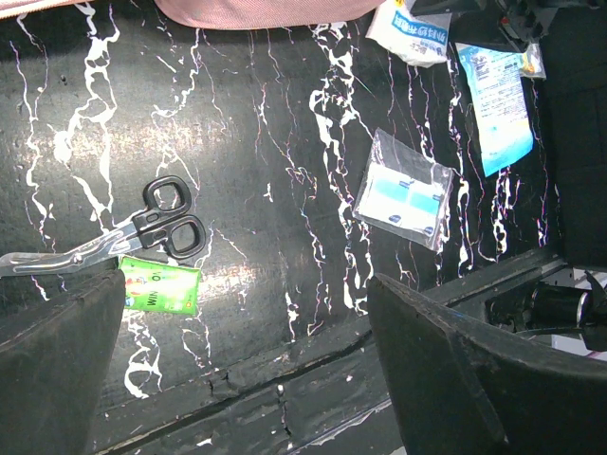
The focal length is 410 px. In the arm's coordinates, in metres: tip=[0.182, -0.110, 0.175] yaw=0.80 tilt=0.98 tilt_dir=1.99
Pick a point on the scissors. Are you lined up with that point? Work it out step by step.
Scissors: at (132, 232)
Where the gripper would land if it went straight down: (139, 257)
Offset right in the image ≈ -0.001 m
Offset up in the image ≈ 0.017 m
Image right, in the arm's axes = (cos(yaw), sin(yaw)) = (cos(0.80), sin(0.80)) = (0.697, 0.717)
Image up, in the arm's axes = (-sin(yaw), cos(yaw)) = (-0.717, 0.697)
Move = offset right · image right + offset up · image up = -0.001 · (0.697, 0.717) + 0.017 · (-0.717, 0.697) = (-0.013, 0.011) m
Target = tip + move = (0.182, -0.110) + (-0.013, 0.011) = (0.169, -0.099) m
Distance to move = √((-0.013)² + 0.011²) = 0.017 m
Lined up (within 0.02 m)? 0.017 < 0.02, so yes
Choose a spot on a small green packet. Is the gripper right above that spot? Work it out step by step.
Small green packet: at (160, 285)
Where the gripper would land if it went straight down: (139, 257)
Offset right in the image ≈ 0.014 m
Offset up in the image ≈ -0.019 m
Image right, in the arm's axes = (cos(yaw), sin(yaw)) = (cos(0.80), sin(0.80)) = (0.697, 0.717)
Image up, in the arm's axes = (-sin(yaw), cos(yaw)) = (-0.717, 0.697)
Move = offset right · image right + offset up · image up = 0.014 · (0.697, 0.717) + (-0.019) · (-0.717, 0.697) = (0.023, -0.003) m
Target = tip + move = (0.182, -0.110) + (0.023, -0.003) = (0.205, -0.113) m
Distance to move = √(0.023² + (-0.003)²) = 0.023 m
Lined up (within 0.02 m)? 0.023 ≥ 0.02, so no
